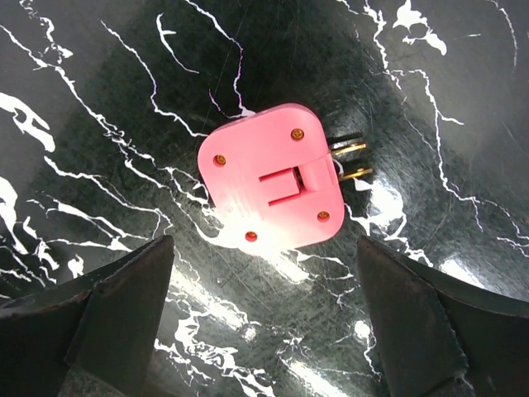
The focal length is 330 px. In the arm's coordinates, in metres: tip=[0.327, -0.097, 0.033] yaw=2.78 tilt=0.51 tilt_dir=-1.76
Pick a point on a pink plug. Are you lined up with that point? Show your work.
Pink plug: pixel (269, 178)
Spot straight below the gripper: (265, 236)
Error right in the image ≈ 0.003 m
Error up in the image ≈ 0.030 m
Image right, in the arm's axes = (cos(yaw), sin(yaw)) = (cos(2.78), sin(2.78)) = (-0.935, 0.354)
Image up, in the arm's axes = (-sin(yaw), cos(yaw)) = (-0.354, -0.935)
Move = error right × image right + error up × image up = 0.003 × (-0.935, 0.354) + 0.030 × (-0.354, -0.935) = (-0.013, -0.027) m
Target = tip + move = (0.327, -0.097) + (-0.013, -0.027) = (0.314, -0.124) m
Length of the move = √((-0.013)² + (-0.027)²) = 0.030 m
Lined up (within 0.02 m)? 0.030 ≥ 0.02, so no
